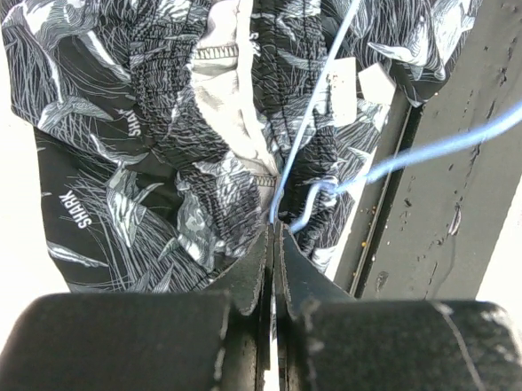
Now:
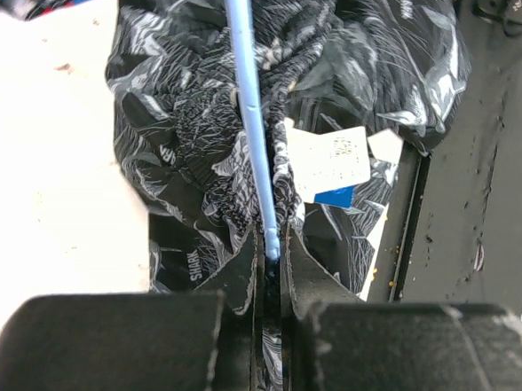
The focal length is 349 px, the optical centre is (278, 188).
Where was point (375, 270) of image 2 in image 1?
[350, 231]
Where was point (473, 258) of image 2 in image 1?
[449, 222]
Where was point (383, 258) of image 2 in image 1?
[359, 219]
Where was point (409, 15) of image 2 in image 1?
out of view
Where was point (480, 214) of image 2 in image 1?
[464, 177]
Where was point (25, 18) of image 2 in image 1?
out of view
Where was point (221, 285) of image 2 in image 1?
on the gripper
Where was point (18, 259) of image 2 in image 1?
out of view
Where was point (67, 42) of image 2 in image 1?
out of view
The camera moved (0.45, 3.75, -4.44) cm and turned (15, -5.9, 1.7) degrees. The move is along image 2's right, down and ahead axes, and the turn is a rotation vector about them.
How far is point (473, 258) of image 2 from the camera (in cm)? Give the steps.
Same point in image 1: (449, 222)
Lens distortion: small
With the camera's turn undone = (449, 222) rotated by (-15, 5.9, -1.7) degrees = (512, 318)
Disparity in y = 318 - 258 = 60 px
Pixels from centre = 318 - 188 = 130 px
Depth = (focal length * move down - pixels from centre * move ahead) / disparity = (349 * 3.75 - 130 * (-4.44)) / 60 = (1308.75 - (-577.2)) / 60 = 1885.95 / 60 = 31.4 cm
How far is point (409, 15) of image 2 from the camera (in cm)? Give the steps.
Same point in image 1: out of view, so can't triangulate
Estimated depth ≈ 29.3 cm
